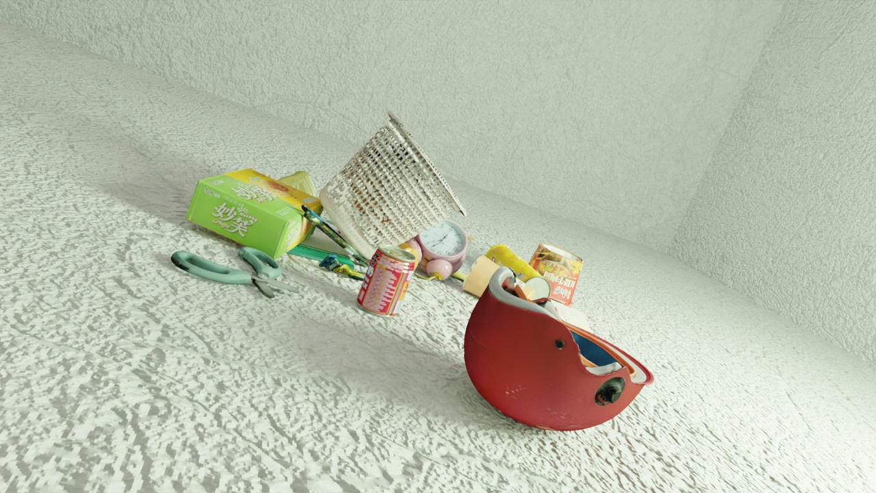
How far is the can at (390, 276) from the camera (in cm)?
93.0
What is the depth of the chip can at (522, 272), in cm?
136.9
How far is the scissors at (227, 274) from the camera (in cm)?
86.0
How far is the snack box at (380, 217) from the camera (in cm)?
145.7
